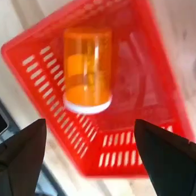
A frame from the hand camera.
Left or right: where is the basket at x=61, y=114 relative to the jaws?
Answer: left
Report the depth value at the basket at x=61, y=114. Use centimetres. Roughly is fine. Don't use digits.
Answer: eighteen centimetres
